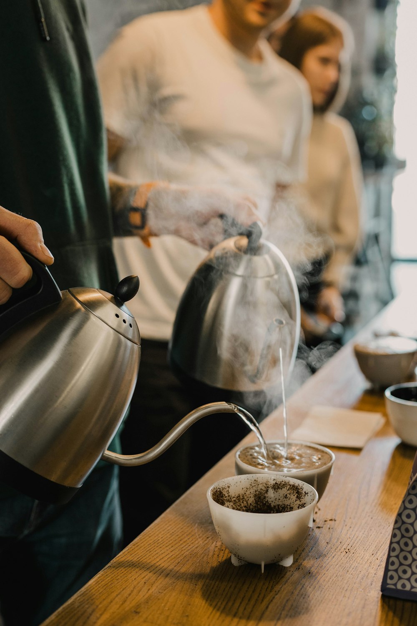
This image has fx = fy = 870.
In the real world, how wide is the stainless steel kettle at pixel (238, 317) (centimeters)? 19.2 cm wide.
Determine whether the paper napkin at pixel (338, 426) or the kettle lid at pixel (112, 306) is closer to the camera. Pretty sure it's the kettle lid.
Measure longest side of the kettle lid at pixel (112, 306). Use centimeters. 7.8 cm end to end.
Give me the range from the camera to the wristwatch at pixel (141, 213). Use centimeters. That's 118.3 cm.
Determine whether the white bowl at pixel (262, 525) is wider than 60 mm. yes
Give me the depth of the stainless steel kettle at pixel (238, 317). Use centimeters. Roughly 101.2 cm from the viewpoint.
